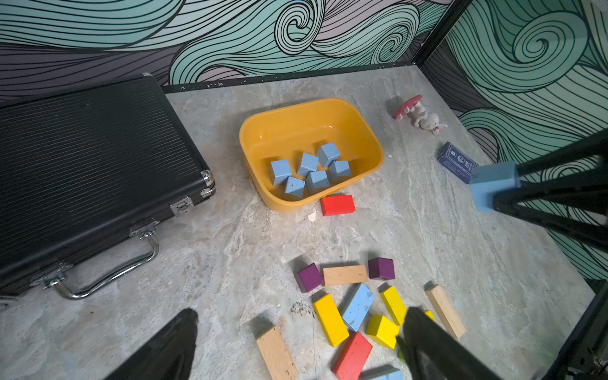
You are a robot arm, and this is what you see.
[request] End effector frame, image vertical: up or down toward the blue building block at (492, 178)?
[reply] Move up in the image.
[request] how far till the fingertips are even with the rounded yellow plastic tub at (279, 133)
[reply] Estimated 363 millimetres.
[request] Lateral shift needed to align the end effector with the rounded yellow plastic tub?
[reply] I'd say 40 millimetres to the left.
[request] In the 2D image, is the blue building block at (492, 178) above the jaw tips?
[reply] Yes.
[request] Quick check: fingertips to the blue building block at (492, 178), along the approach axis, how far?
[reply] Around 110 millimetres to go.
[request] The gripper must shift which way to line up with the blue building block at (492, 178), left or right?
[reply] Should be right.
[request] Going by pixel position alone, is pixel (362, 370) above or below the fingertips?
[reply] Pixel (362, 370) appears below the fingertips in the frame.
